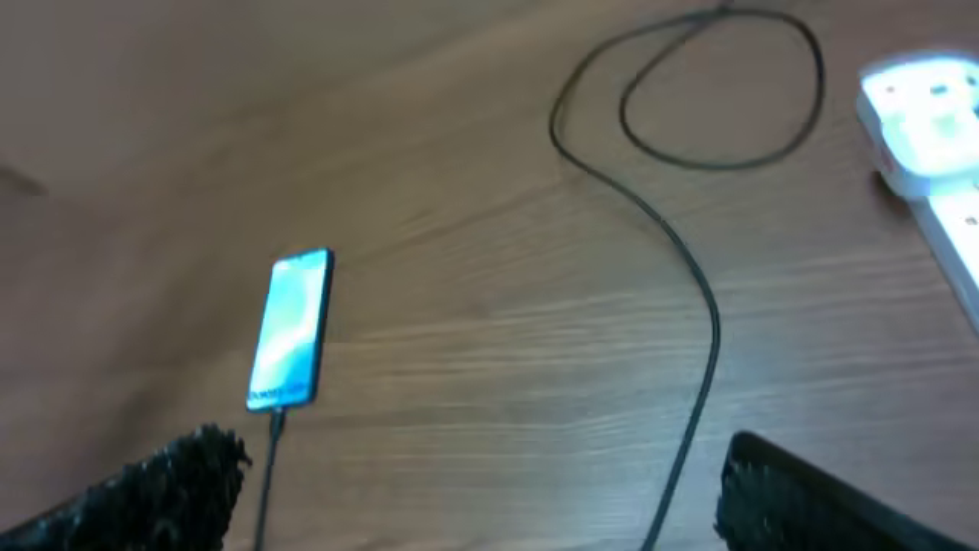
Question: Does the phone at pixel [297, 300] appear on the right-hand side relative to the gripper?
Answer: no

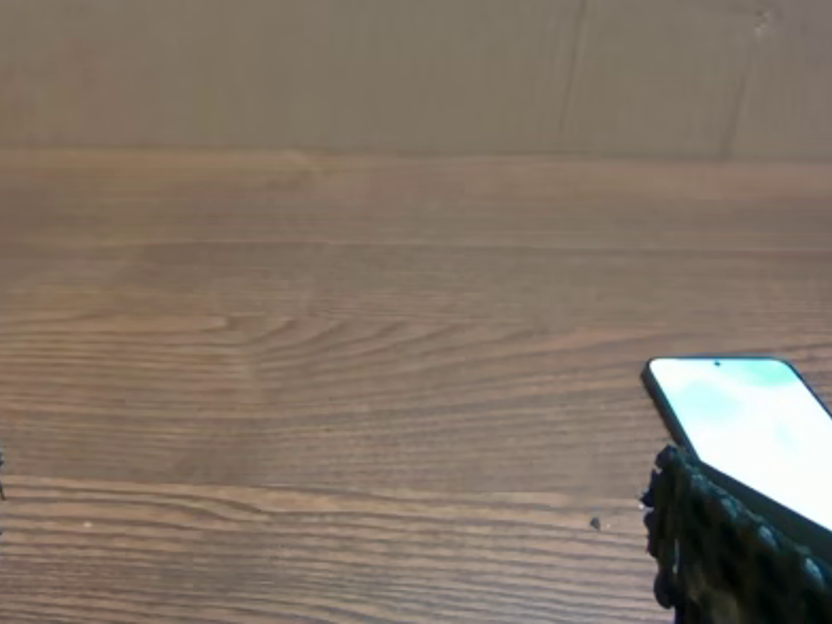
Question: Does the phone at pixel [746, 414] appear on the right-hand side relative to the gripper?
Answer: yes

